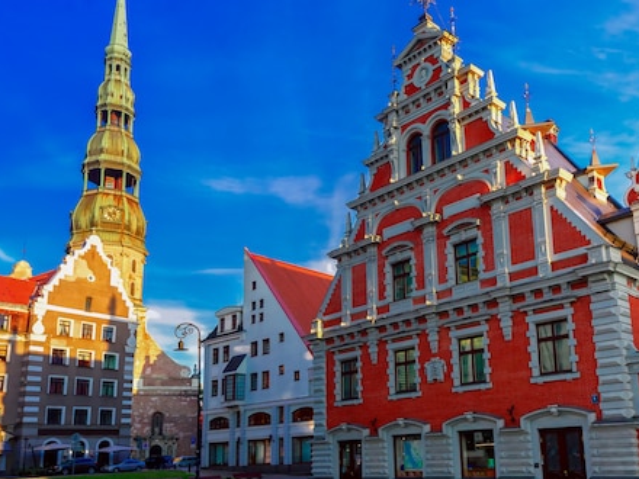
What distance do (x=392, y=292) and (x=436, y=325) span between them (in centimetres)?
333

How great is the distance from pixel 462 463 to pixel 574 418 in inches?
207

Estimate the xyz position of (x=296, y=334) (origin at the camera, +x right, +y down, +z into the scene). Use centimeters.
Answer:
(-170, 721, 5570)

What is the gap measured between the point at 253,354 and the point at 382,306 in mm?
29411

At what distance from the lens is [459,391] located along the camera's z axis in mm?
27656

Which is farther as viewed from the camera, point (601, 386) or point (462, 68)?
point (462, 68)

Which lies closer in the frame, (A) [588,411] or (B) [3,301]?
(A) [588,411]

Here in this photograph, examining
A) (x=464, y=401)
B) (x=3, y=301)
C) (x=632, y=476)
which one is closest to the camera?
(x=632, y=476)

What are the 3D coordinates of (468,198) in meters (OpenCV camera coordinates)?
(5.97, -1.66, 29.28)

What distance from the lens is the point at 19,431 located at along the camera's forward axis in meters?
53.2

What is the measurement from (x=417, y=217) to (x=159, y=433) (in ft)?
165

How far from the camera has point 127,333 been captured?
6200 centimetres

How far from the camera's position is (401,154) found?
3328 centimetres

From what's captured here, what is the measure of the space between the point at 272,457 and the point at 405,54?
109 ft

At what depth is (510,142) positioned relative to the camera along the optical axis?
92.5 ft

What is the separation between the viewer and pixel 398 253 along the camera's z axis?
1256 inches

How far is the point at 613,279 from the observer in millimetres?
23441

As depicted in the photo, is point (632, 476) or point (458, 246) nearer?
point (632, 476)

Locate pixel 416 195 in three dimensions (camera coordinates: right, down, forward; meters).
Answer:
(4.21, -1.93, 31.81)

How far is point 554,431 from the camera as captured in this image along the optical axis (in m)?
24.4

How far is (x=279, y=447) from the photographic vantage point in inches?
2151

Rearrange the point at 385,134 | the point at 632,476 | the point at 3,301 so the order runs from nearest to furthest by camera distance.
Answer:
the point at 632,476
the point at 385,134
the point at 3,301

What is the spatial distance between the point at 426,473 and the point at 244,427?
32.2m
